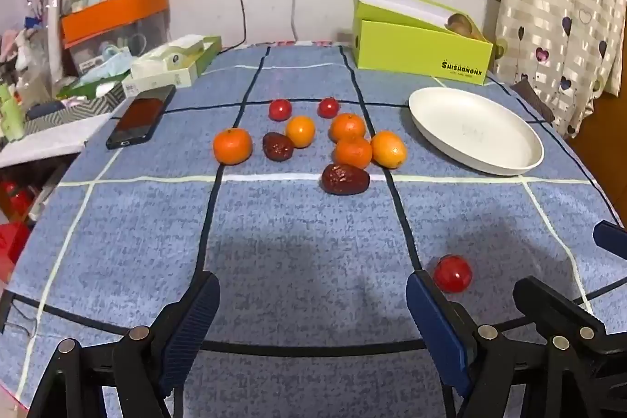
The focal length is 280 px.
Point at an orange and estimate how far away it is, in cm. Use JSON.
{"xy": [232, 143], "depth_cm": 26.2}
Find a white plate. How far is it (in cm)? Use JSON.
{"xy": [469, 127], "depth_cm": 32.8}
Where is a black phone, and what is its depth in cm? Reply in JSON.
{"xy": [140, 118], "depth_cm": 34.3}
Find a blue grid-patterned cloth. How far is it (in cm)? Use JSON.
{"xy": [311, 267], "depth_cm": 19.6}
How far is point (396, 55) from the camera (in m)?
0.453
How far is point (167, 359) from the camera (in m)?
0.062
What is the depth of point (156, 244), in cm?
20.7
